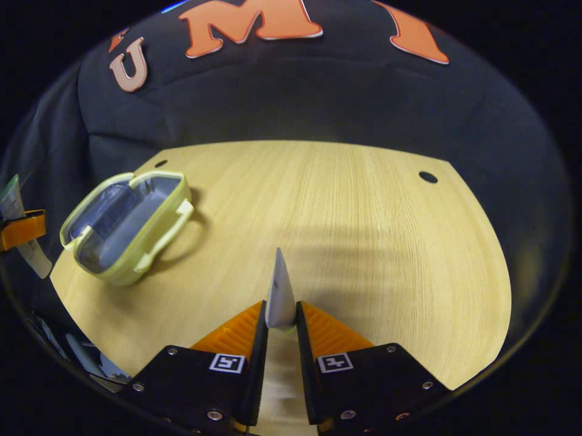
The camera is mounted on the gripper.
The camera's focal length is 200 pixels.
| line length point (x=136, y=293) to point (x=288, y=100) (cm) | 62 |
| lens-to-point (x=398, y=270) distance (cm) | 25 |
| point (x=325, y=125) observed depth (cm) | 50 |
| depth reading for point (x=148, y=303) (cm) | 23 |
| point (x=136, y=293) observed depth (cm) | 24 |
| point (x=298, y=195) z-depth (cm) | 39 |
